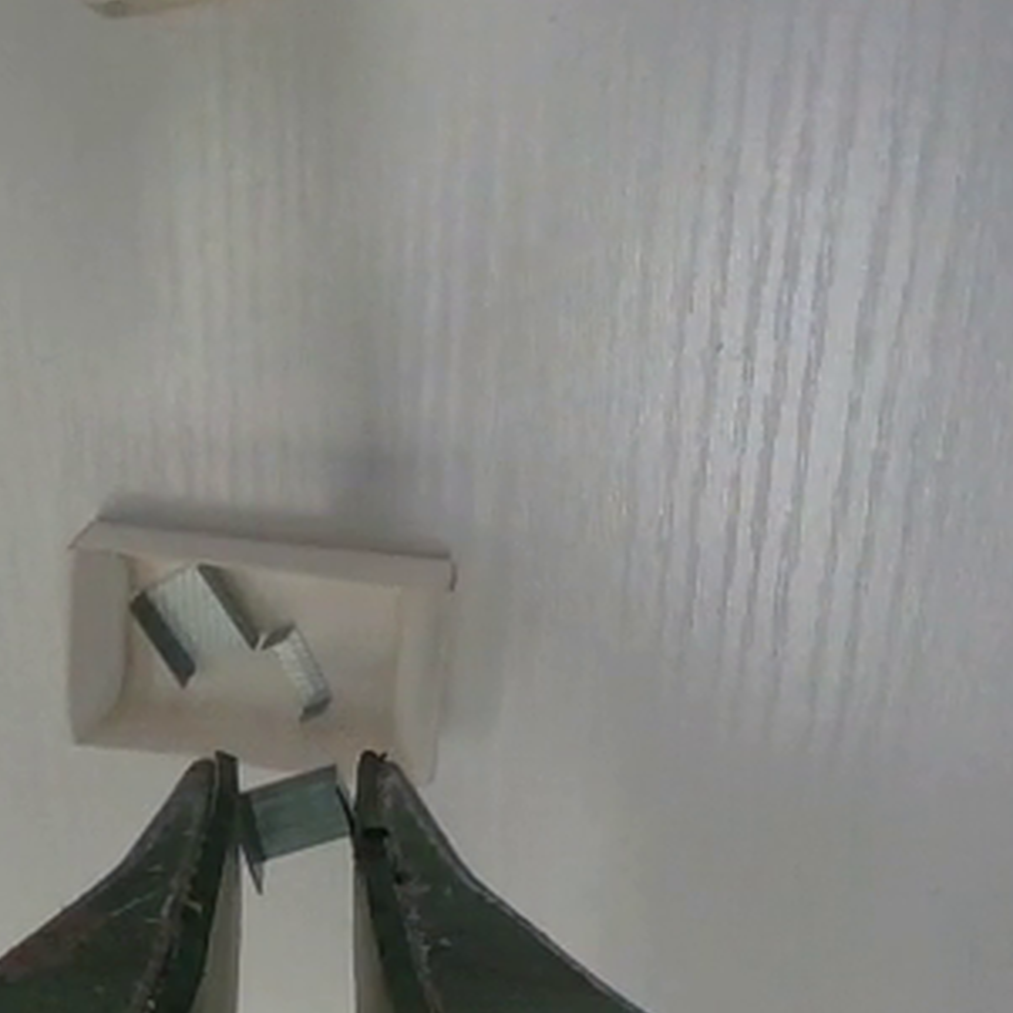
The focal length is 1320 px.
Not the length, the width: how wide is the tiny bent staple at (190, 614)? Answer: The tiny bent staple at (190, 614): about 0.6 inches.
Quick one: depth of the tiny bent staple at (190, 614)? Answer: That's 7.7 inches.
